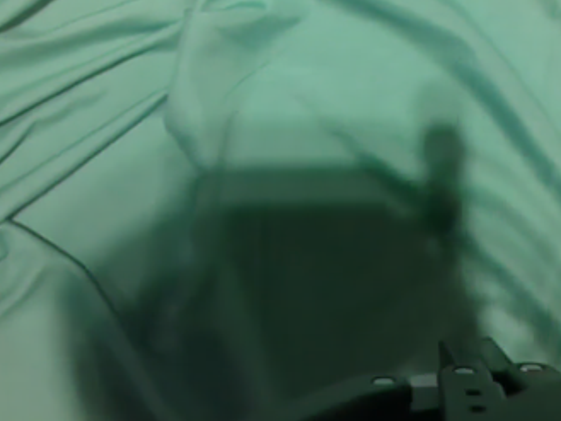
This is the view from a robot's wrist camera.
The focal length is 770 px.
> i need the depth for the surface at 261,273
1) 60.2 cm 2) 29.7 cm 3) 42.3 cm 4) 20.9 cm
3
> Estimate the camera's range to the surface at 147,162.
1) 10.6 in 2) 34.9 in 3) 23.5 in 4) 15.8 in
4
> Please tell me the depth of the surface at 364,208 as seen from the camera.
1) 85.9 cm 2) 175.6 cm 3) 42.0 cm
3
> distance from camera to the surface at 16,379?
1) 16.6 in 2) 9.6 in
1
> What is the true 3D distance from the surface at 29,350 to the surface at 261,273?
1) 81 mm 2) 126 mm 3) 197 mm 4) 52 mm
2
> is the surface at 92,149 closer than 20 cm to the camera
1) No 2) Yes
1
